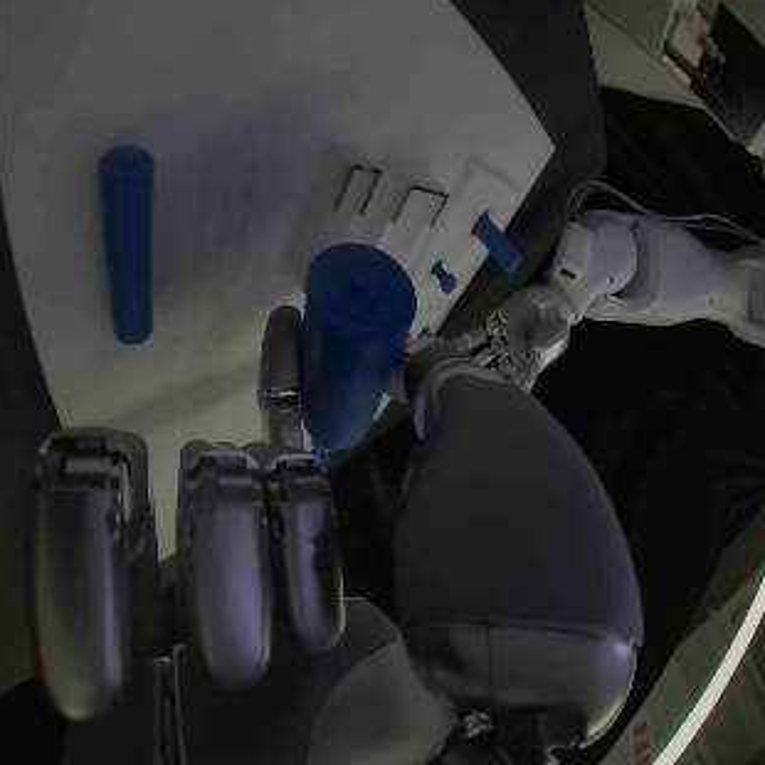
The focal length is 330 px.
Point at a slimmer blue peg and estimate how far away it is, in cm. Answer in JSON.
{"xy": [127, 245], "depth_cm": 7.9}
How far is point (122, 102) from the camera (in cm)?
6.1
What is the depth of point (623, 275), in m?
0.307
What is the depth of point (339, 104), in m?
0.106
